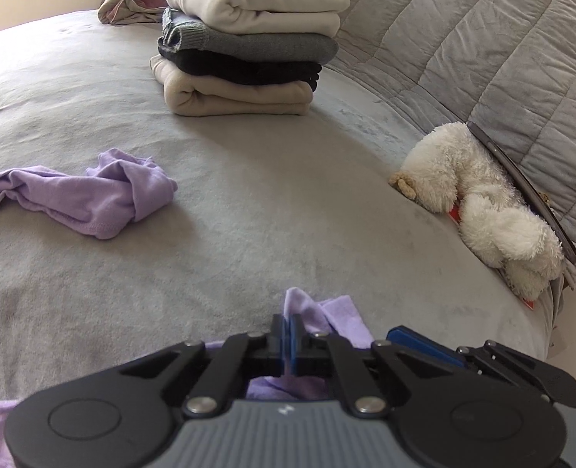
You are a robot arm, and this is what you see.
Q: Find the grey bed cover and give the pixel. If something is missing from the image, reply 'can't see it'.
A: (251, 213)
